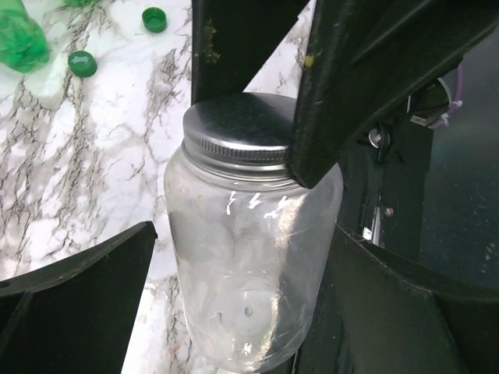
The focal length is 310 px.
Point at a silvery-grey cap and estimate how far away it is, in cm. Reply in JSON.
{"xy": [238, 134], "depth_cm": 9.4}
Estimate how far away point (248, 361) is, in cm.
12.7
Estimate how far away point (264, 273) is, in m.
0.108
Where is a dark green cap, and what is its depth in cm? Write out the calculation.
Pixel: (82, 62)
Edge pixels: (71, 69), (94, 58)
Size in the image = sqrt((94 - 71)^2 + (69 - 58)^2) = 25 px
Physical size ≈ 3.0 cm
Depth = focal length * physical size / size in the image = 310 * 3.0 / 25 = 37.2 cm
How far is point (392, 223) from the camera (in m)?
0.378
